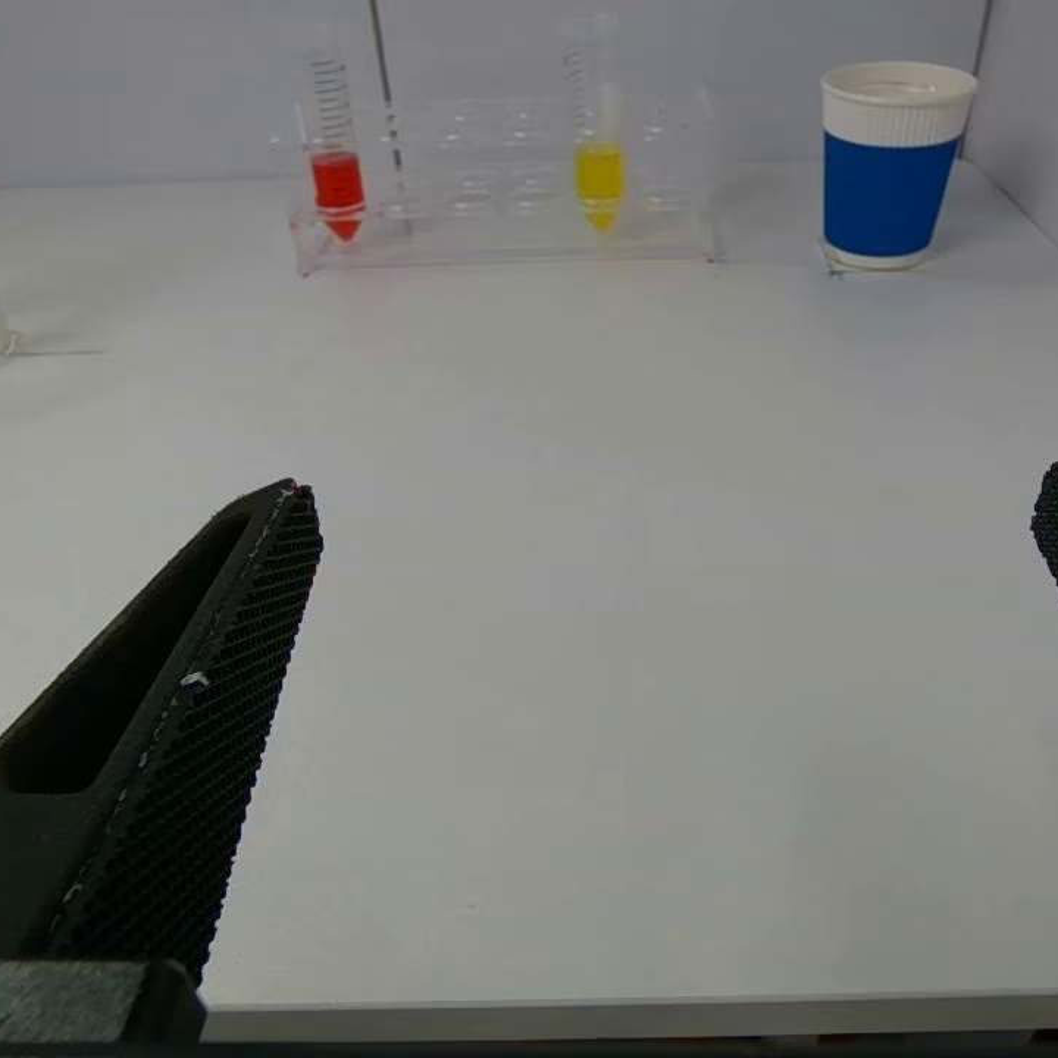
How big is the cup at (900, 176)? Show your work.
Actual span ≈ 11.0 cm
Edge pixels: (900, 62), (900, 268)
Apparent span = 268 - 62 = 206 px
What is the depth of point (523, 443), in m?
0.395
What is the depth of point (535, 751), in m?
0.270
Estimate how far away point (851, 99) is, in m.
0.467
